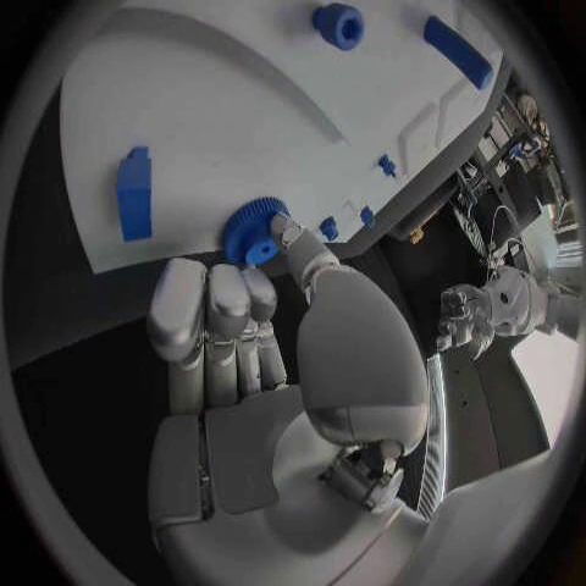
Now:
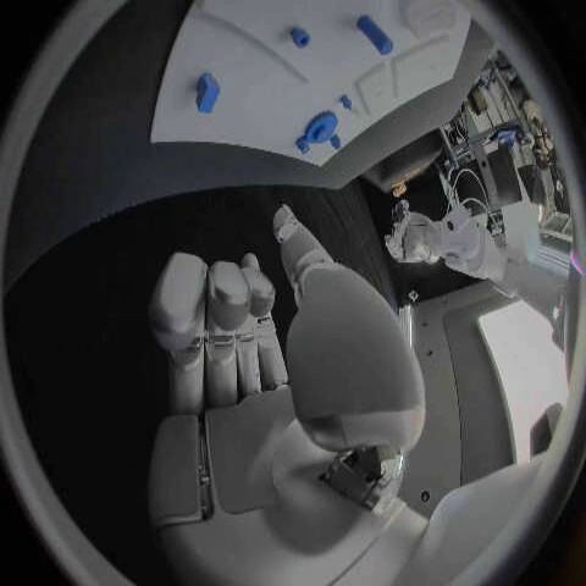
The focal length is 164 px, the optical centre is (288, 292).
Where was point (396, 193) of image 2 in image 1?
[413, 240]
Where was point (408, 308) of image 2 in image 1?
[436, 356]
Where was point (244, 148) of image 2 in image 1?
hidden
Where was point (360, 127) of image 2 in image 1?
[393, 191]
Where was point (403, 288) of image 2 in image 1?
[429, 337]
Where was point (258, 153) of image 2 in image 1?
hidden
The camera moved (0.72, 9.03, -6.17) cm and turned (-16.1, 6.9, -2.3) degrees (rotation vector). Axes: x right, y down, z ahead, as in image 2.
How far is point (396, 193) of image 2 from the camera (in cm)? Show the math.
In image 1: (413, 240)
Lens distortion: too large to triangulate
Depth ≈ 149.6 cm
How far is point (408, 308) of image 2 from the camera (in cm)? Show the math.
In image 1: (436, 356)
Lens distortion: too large to triangulate
Depth ≈ 232.4 cm
